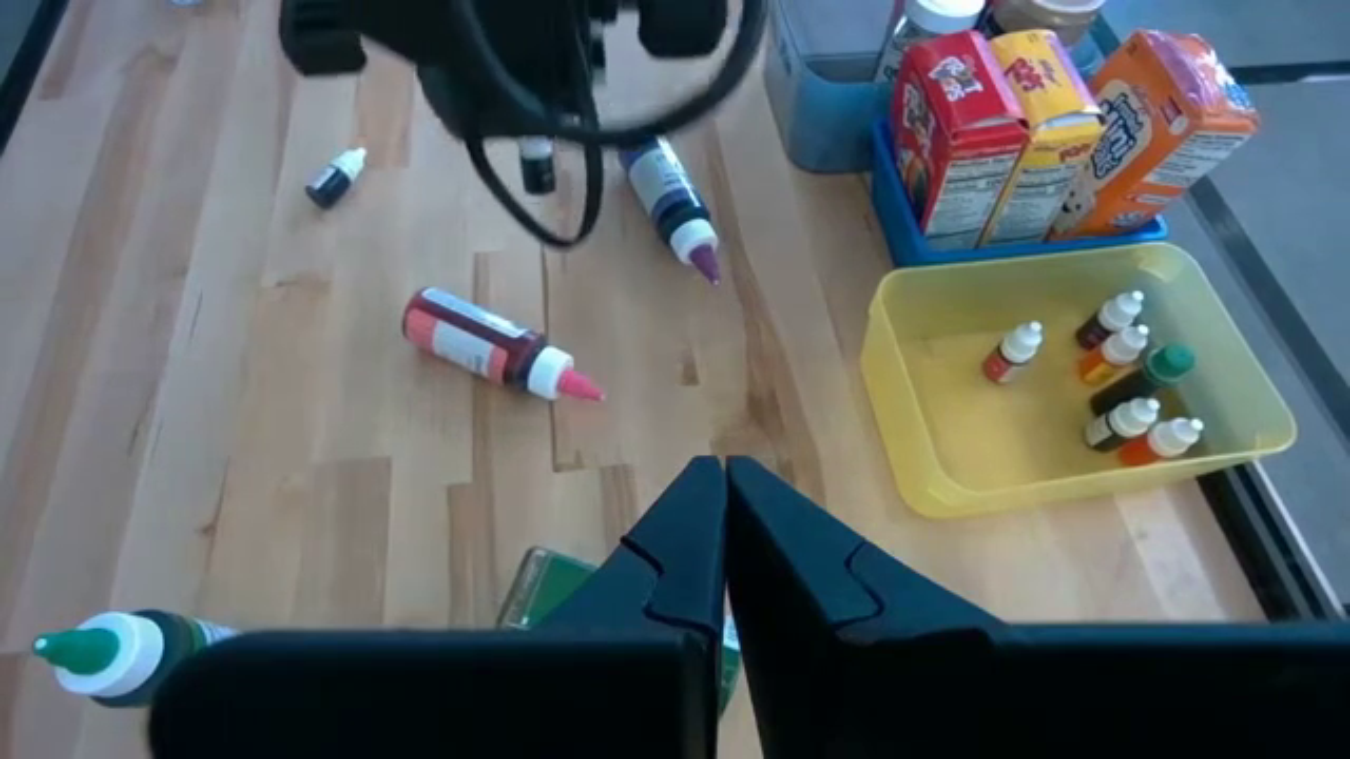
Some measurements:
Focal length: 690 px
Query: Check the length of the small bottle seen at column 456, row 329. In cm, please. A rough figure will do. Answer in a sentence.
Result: My estimate is 12 centimeters.
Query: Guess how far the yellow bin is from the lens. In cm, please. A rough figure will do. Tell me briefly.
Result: 39 centimeters from the camera.
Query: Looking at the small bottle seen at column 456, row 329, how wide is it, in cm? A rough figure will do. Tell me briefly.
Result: About 3 centimeters.
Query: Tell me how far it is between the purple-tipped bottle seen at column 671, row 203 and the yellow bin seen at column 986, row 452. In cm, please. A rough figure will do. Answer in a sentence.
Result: I'd say 24 centimeters.
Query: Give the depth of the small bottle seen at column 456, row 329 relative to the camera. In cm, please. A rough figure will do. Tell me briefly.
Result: Around 37 centimeters.
